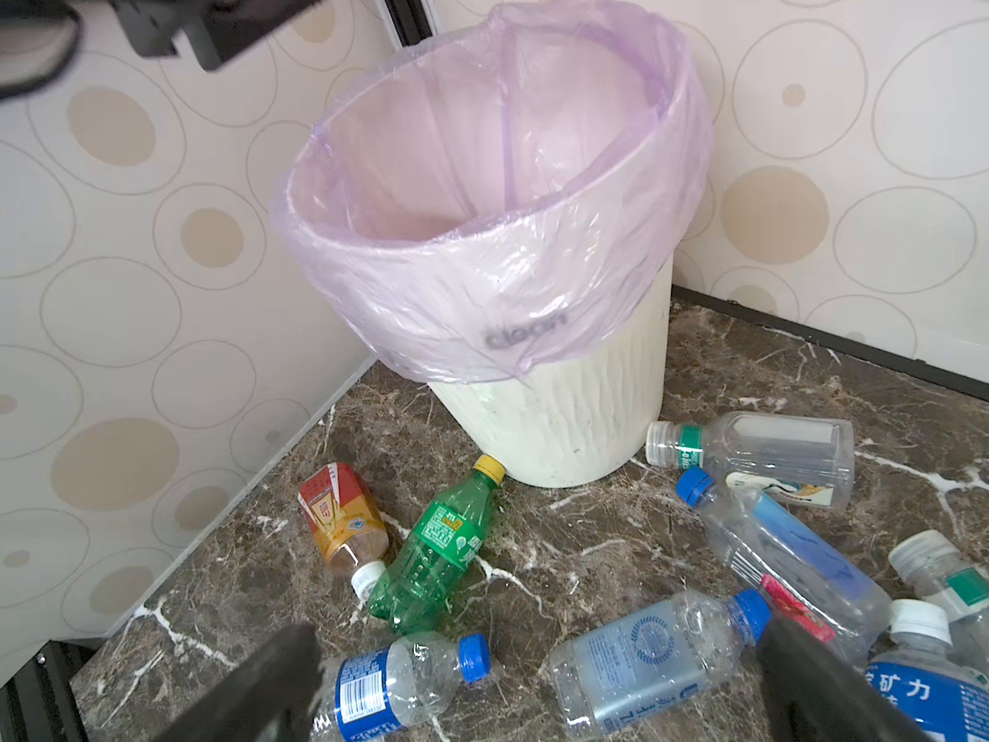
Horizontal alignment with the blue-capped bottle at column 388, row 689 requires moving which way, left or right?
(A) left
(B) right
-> A
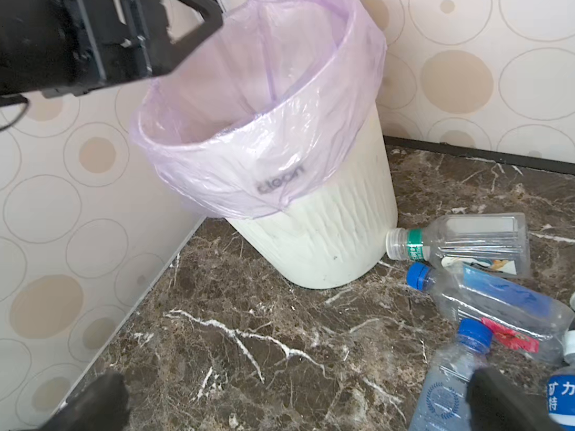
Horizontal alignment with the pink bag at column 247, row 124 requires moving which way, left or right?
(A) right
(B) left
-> B
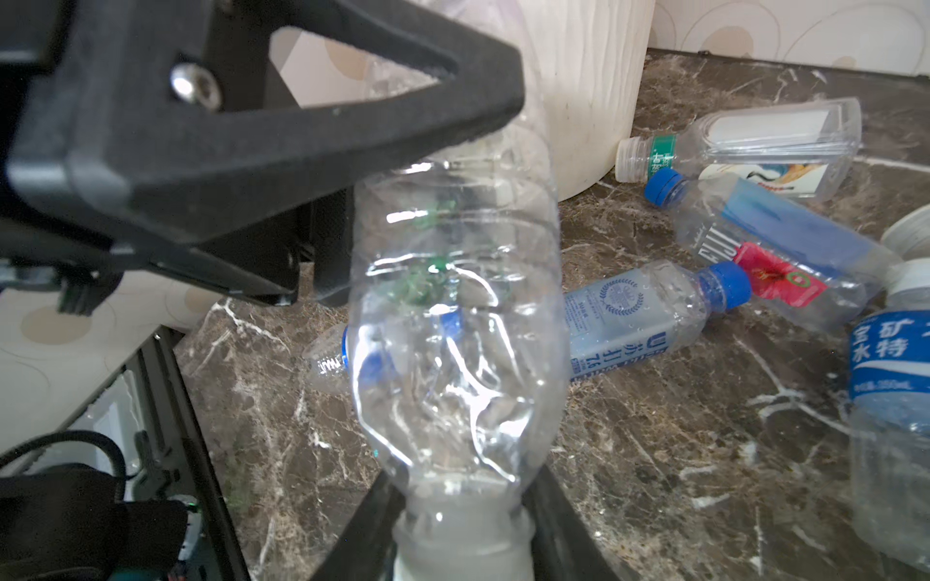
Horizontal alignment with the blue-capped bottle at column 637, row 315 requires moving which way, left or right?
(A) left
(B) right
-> B
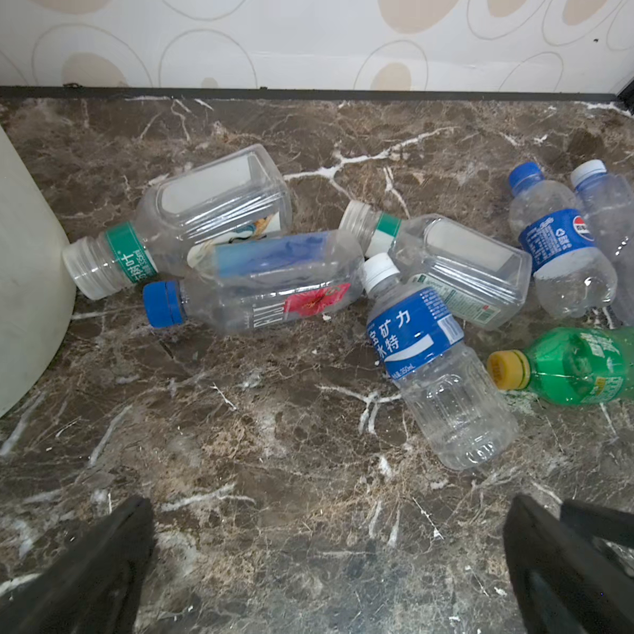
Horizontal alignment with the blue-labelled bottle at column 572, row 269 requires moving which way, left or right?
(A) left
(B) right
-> B
